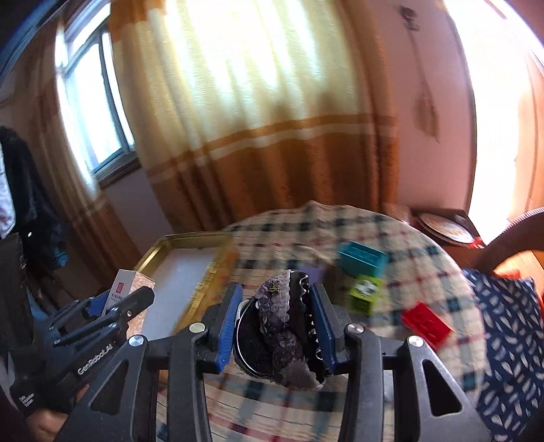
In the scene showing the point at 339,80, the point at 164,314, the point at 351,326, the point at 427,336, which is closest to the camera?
the point at 351,326

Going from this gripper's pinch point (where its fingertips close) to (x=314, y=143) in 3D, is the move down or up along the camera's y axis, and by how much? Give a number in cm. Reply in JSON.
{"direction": "up", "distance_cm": 32.2}

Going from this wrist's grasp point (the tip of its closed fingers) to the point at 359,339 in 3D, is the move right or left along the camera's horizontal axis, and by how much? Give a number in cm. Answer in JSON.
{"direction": "right", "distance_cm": 3.1}

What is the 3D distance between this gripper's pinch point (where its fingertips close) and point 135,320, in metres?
0.13

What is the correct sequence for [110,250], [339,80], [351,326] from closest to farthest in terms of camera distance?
[351,326]
[339,80]
[110,250]

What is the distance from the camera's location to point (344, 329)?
0.243ft

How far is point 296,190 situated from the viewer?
74.2cm

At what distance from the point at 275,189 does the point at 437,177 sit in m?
0.71

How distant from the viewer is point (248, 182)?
2.480 feet

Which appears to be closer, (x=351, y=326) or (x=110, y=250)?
(x=351, y=326)

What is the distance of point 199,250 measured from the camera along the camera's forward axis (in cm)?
43.4

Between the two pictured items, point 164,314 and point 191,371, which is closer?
point 191,371

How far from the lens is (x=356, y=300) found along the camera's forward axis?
238 mm

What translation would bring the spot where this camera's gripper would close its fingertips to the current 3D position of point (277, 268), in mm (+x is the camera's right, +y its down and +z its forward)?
(4, 23, 231)

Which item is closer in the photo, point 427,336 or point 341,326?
point 341,326

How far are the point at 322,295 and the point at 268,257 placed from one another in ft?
0.97

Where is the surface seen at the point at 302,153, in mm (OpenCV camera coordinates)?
(91, -259, 636)

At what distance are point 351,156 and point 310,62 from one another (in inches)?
14.02

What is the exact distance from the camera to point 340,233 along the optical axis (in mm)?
383

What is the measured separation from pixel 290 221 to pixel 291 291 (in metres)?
0.36

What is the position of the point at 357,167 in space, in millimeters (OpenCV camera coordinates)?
(275, -220, 626)

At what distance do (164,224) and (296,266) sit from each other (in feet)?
3.22

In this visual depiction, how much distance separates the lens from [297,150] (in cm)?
64.3

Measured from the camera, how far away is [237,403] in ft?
0.59

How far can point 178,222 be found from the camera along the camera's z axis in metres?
0.83

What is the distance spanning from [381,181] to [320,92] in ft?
1.18

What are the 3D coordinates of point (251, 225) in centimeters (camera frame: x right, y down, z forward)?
(-5.4, -2.1, 48.7)
